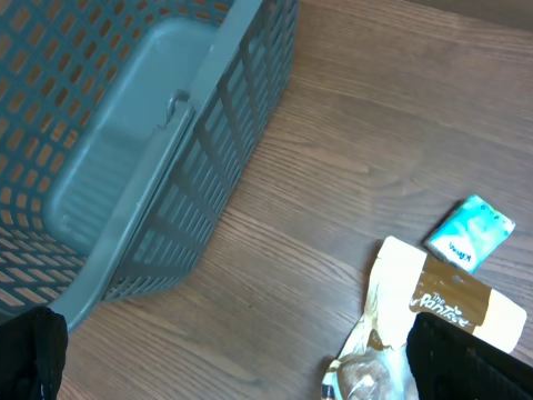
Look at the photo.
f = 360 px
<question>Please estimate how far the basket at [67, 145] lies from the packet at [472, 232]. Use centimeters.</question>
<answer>49.6</answer>
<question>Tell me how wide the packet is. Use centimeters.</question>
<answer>7.8</answer>
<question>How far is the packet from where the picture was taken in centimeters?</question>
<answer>37.8</answer>
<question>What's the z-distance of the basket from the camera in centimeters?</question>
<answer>47.9</answer>
